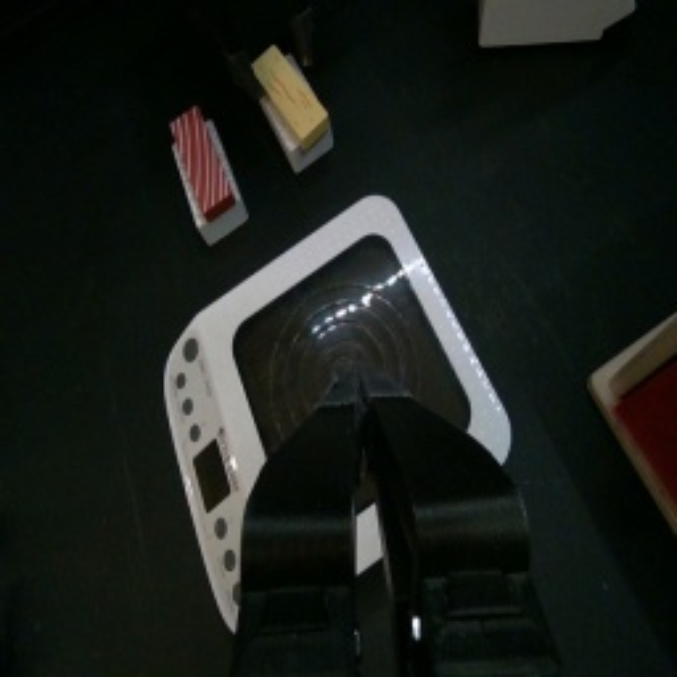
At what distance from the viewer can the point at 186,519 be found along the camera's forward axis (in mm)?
271

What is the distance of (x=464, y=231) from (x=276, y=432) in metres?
0.168

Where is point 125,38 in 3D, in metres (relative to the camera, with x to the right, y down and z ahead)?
(-0.233, -0.247, 0.449)

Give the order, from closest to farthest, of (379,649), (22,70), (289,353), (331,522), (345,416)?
(331,522), (345,416), (379,649), (289,353), (22,70)

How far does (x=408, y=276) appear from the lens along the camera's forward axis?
263mm

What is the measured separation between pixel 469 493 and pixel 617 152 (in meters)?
0.302

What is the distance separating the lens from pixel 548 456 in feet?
0.796

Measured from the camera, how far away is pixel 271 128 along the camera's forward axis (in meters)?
0.363

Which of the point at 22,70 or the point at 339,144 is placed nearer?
the point at 339,144

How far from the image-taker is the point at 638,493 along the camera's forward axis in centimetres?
22.9

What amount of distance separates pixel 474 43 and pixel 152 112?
0.303 meters

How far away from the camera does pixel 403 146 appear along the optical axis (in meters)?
0.330

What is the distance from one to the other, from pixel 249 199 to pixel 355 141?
0.310 feet

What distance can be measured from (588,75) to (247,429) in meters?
0.321

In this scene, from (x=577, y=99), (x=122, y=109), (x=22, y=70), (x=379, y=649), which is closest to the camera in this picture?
(x=379, y=649)

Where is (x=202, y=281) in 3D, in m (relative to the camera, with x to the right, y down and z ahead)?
(-0.107, -0.034, 0.328)

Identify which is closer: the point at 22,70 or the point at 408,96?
the point at 408,96

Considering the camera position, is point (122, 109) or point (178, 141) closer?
point (178, 141)

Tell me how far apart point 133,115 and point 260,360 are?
272 mm

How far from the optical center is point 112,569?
27.0 centimetres

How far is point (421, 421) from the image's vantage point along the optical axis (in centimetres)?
10.2

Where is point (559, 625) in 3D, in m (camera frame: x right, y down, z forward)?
(0.117, 0.113, 0.217)

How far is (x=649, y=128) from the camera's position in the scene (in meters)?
0.293
